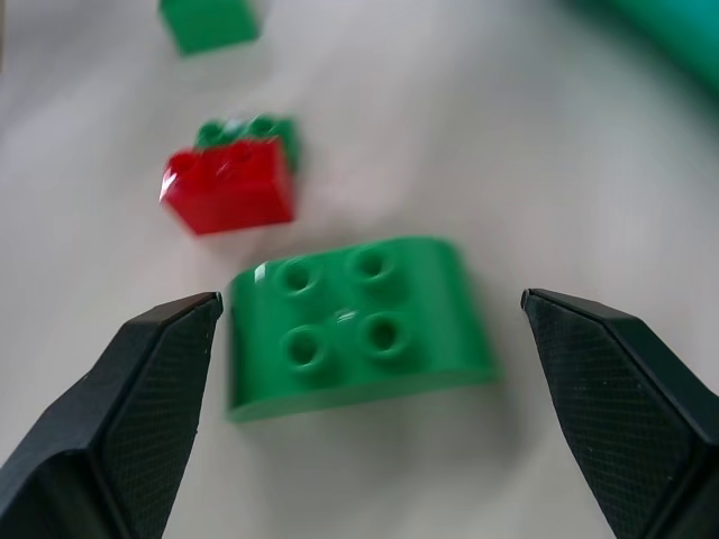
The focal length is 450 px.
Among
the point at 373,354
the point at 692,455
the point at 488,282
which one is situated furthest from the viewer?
the point at 488,282

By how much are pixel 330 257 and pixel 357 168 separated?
48 mm

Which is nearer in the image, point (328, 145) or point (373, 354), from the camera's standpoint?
point (373, 354)

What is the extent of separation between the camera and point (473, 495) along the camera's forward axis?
92mm

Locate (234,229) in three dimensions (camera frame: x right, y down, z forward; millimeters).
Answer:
(-36, -12, 132)

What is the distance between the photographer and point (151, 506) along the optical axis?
6.6cm

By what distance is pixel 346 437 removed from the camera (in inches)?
3.98

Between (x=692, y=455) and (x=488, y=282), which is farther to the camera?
(x=488, y=282)

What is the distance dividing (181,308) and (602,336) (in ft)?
0.241

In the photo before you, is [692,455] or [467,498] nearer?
[692,455]

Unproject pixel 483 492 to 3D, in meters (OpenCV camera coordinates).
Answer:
(0.027, 0.047, 0.092)

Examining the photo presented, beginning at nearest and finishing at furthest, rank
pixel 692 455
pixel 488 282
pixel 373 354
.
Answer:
pixel 692 455 → pixel 373 354 → pixel 488 282

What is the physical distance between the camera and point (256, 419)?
0.339 feet

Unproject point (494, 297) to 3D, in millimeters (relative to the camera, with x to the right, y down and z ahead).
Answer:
(35, 7, 110)

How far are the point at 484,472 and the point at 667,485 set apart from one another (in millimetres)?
40

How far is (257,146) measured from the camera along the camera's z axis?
118mm

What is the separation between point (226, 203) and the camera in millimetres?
120

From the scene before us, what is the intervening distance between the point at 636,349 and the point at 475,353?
1.33 inches

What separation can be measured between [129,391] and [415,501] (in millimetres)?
64

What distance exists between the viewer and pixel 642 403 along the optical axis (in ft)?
0.206

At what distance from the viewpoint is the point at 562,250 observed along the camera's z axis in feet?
0.373

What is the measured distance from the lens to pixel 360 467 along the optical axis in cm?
9.8

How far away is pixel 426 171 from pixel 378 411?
0.232ft
